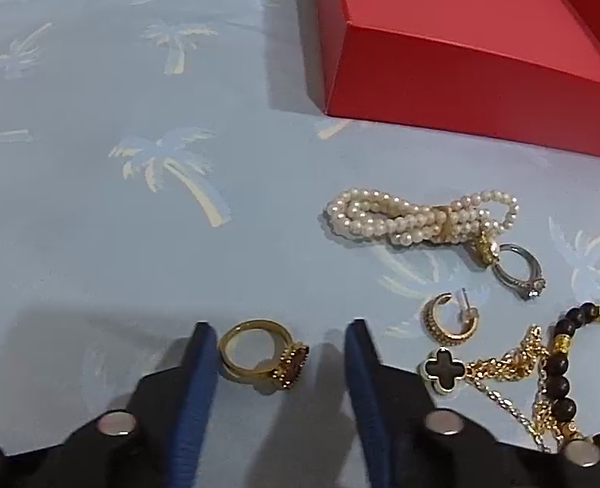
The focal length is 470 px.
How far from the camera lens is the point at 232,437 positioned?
0.380 ft

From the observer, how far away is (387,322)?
14.4 cm

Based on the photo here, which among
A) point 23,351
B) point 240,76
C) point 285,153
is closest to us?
point 23,351

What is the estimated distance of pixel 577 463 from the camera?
66 millimetres

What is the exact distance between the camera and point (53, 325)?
0.124 metres

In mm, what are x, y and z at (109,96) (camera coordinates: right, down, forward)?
(-85, -65, 189)

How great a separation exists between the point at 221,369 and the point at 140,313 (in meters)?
0.030

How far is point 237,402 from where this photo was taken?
0.122 meters

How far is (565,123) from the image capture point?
0.200 metres

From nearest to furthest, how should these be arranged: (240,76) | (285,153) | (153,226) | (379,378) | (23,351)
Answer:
(379,378) → (23,351) → (153,226) → (285,153) → (240,76)

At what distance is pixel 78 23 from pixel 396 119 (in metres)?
0.185

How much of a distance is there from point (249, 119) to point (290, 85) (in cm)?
3.4

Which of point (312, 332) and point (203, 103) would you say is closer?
point (312, 332)

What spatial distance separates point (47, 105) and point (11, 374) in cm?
12.4

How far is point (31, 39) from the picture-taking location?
212 millimetres

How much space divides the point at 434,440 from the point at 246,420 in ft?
0.194

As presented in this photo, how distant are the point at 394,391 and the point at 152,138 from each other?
0.136 meters

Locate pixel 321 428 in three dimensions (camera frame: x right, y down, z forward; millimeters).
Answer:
(6, 50, 121)

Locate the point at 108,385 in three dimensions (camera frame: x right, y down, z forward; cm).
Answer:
(-5.2, 4.0, 11.8)

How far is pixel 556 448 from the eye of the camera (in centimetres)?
12.3

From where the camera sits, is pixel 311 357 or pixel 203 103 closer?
pixel 311 357

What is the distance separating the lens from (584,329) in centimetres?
15.3

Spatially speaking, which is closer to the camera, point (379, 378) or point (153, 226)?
point (379, 378)
